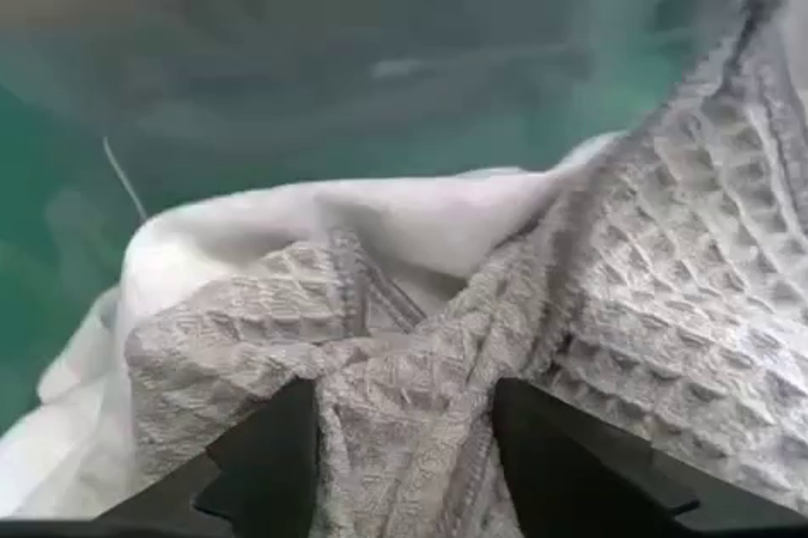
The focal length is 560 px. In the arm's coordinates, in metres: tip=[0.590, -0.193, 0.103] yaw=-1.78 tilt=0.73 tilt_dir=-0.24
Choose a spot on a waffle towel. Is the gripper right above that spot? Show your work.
Waffle towel: at (395, 402)
Spot straight below the gripper: (415, 403)
Offset right in the image: about -0.004 m
Offset up in the image: about 0.000 m
Image right, in the arm's axes = (cos(yaw), sin(yaw)) = (cos(-1.78), sin(-1.78)) = (-0.208, -0.978)
Image up, in the arm's axes = (-sin(yaw), cos(yaw)) = (0.978, -0.208)
Move = offset right * image right + offset up * image up = -0.004 * (-0.208, -0.978) + 0.000 * (0.978, -0.208) = (0.001, 0.004) m
Target = tip + move = (0.590, -0.193) + (0.001, 0.004) = (0.591, -0.189) m
Length of the move = sqrt(0.001^2 + 0.004^2) = 0.004 m
Lined up (within 0.02 m)? 0.004 < 0.02, so yes
